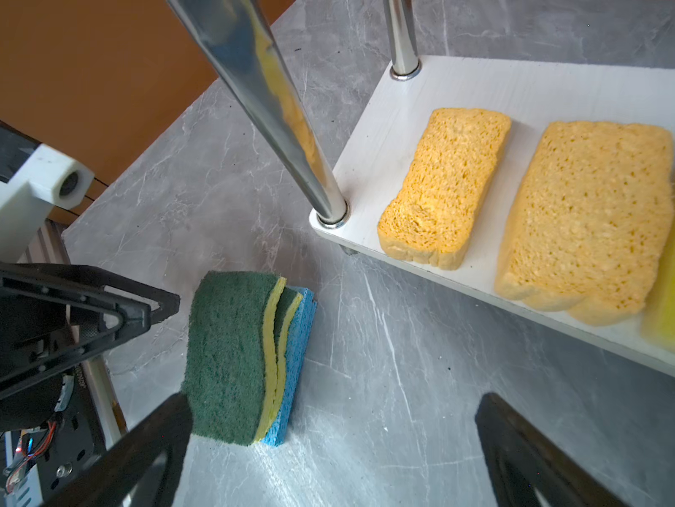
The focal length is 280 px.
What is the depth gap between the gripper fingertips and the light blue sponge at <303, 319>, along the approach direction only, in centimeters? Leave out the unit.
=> 14.1
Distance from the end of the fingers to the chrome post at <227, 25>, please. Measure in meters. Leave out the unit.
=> 0.141
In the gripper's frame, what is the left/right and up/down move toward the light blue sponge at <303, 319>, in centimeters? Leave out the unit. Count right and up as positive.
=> -2.9, -8.5
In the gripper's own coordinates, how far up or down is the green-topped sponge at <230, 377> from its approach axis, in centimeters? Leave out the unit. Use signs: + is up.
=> -8.1
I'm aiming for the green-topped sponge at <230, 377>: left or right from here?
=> left
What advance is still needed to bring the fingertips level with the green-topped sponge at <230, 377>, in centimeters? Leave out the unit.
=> 8.0
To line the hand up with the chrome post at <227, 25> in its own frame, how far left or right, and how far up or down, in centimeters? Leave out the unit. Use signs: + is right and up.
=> -4.2, 11.0
